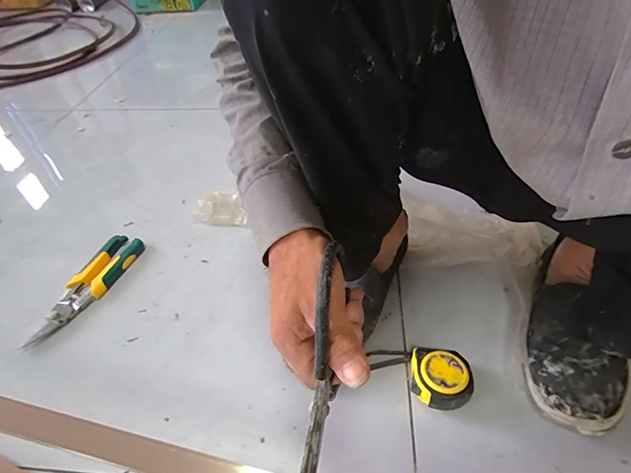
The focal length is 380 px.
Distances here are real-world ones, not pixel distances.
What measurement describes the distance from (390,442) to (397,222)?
0.797 feet

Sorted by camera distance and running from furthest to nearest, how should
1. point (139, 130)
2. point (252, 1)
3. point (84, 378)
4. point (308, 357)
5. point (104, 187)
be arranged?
point (139, 130) → point (104, 187) → point (84, 378) → point (308, 357) → point (252, 1)

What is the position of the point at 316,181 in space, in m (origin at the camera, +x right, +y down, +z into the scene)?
(0.001, -0.044, 0.301)

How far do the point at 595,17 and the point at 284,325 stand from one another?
247mm

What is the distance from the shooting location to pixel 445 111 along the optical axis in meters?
0.298

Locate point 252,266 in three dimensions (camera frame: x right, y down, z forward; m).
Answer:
(-0.098, 0.046, 0.595)

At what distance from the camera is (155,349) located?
0.499 m

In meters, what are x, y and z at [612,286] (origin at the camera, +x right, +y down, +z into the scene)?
(0.300, 0.051, 0.392)

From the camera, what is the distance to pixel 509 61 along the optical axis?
0.195 m

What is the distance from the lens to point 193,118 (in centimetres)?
92.5

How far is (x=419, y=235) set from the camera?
22.96 inches

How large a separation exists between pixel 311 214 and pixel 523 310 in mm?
356

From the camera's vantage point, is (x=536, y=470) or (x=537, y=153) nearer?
(x=537, y=153)

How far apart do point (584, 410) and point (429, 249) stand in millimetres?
261

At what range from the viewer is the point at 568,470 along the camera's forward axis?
38.2 cm

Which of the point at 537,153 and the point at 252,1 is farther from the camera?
the point at 537,153

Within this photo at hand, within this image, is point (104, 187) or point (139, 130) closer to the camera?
point (104, 187)

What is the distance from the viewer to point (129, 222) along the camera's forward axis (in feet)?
2.223

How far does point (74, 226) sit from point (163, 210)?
158 millimetres

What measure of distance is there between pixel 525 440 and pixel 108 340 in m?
0.512

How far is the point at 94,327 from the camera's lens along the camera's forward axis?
0.523m

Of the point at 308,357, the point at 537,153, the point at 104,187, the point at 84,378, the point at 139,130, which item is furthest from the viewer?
the point at 139,130

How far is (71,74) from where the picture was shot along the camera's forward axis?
1202 millimetres
